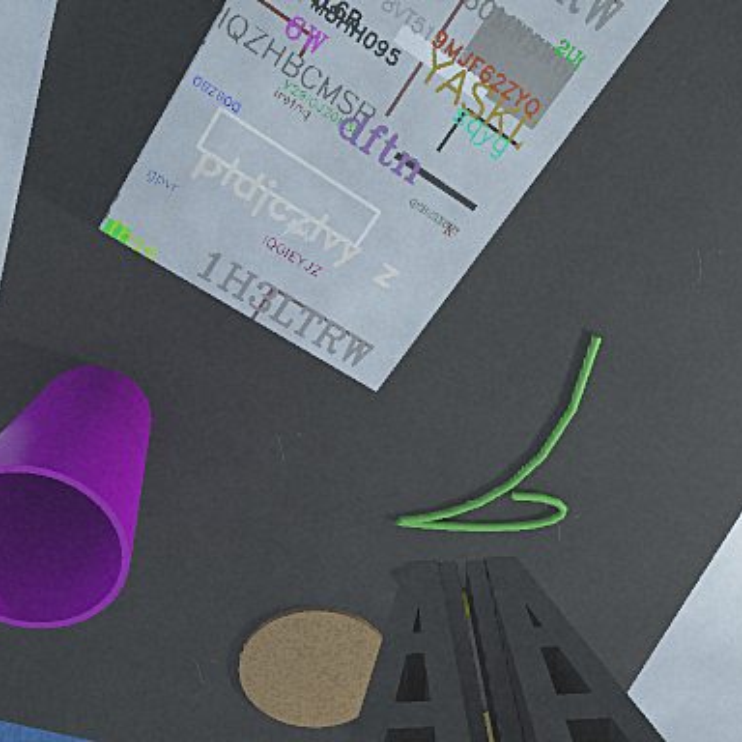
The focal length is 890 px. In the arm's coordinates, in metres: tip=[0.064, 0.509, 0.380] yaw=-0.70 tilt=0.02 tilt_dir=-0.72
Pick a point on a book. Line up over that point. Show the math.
Book: pixel (362, 155)
Where the gripper would land: (367, 130)
Error right in the image ≈ -0.003 m
Error up in the image ≈ -0.010 m
Image right, in the arm's axes = (cos(yaw), sin(yaw)) = (cos(-0.70), sin(-0.70)) = (0.765, -0.644)
Image up, in the arm's axes = (-sin(yaw), cos(yaw)) = (0.644, 0.765)
Move = error right × image right + error up × image up = -0.003 × (0.765, -0.644) + (-0.010) × (0.644, 0.765) = (-0.009, -0.006) m
Target = tip + move = (0.064, 0.509) + (-0.009, -0.006) = (0.055, 0.503) m
Distance to move = √((-0.009)² + (-0.006)²) = 0.011 m
Lined up before the move (within 0.02 m)? 0.011 < 0.02, so yes
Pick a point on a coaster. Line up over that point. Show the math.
Coaster: pixel (310, 665)
Where the gripper would land: (367, 130)
Error right in the image ≈ -0.047 m
Error up in the image ≈ -0.305 m
Image right, in the arm's axes = (cos(yaw), sin(yaw)) = (cos(-0.70), sin(-0.70)) = (0.765, -0.644)
Image up, in the arm's axes = (-sin(yaw), cos(yaw)) = (0.644, 0.765)
Move = error right × image right + error up × image up = -0.047 × (0.765, -0.644) + (-0.305) × (0.644, 0.765) = (-0.232, -0.203) m
Target = tip + move = (0.064, 0.509) + (-0.232, -0.203) = (-0.168, 0.306) m
Distance to move = √((-0.232)² + (-0.203)²) = 0.308 m
Lined up before the move (within 0.02 m)? 0.308 ≥ 0.02, so no
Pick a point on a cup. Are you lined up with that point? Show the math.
Cup: pixel (43, 522)
Where the gripper would land: (367, 130)
Error right in the image ≈ -0.158 m
Error up in the image ≈ -0.162 m
Image right, in the arm's axes = (cos(yaw), sin(yaw)) = (cos(-0.70), sin(-0.70)) = (0.765, -0.644)
Image up, in the arm's axes = (-sin(yaw), cos(yaw)) = (0.644, 0.765)
Move = error right × image right + error up × image up = -0.158 × (0.765, -0.644) + (-0.162) × (0.644, 0.765) = (-0.225, -0.022) m
Target = tip + move = (0.064, 0.509) + (-0.225, -0.022) = (-0.161, 0.487) m
Distance to move = √((-0.225)² + (-0.022)²) = 0.226 m
Lined up (within 0.02 m)? 0.226 ≥ 0.02, so no
